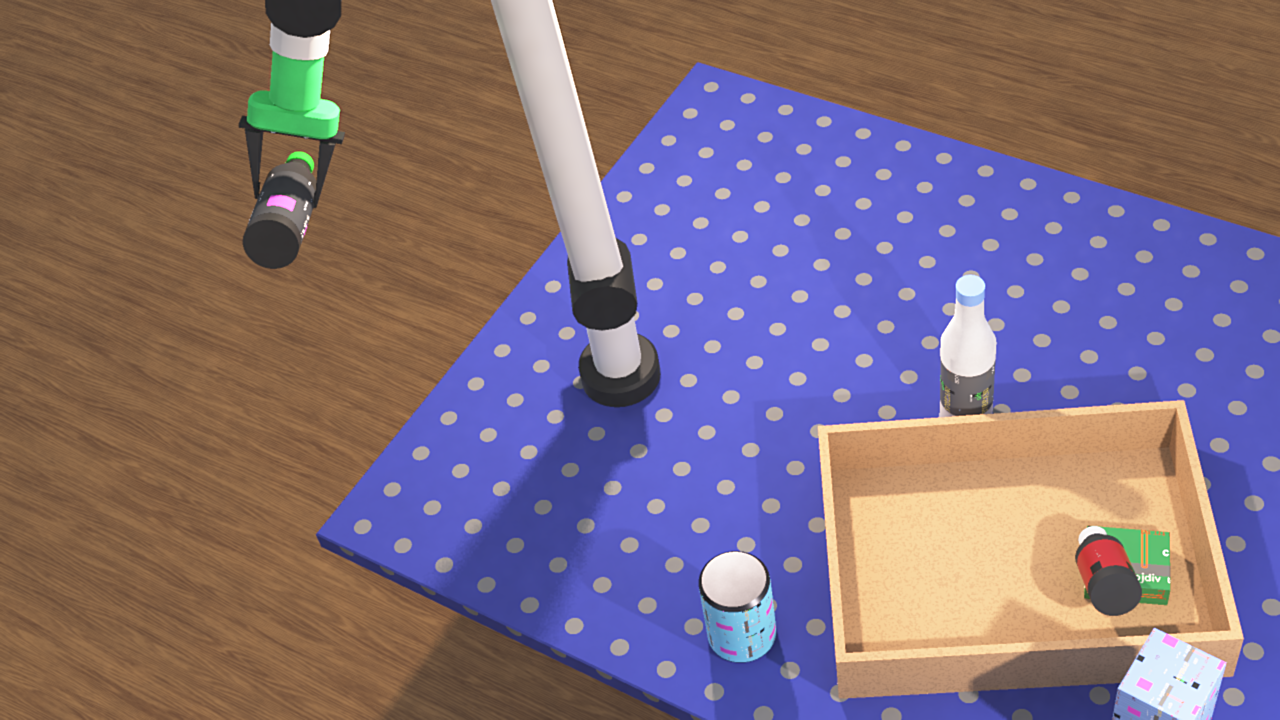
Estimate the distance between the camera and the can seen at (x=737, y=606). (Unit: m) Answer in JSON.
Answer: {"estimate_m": 1.78}
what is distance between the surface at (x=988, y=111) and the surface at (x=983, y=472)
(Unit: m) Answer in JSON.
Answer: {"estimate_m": 1.52}
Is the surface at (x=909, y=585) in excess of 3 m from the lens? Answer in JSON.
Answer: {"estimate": false}
